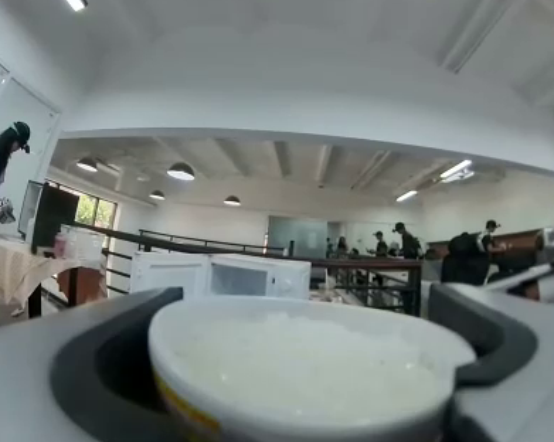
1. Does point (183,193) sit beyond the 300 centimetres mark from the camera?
yes
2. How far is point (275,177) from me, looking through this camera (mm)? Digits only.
6452
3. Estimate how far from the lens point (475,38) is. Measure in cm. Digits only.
127.8
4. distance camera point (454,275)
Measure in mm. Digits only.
1294
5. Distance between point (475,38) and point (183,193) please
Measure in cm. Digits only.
749.7
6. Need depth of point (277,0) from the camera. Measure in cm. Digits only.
169.6
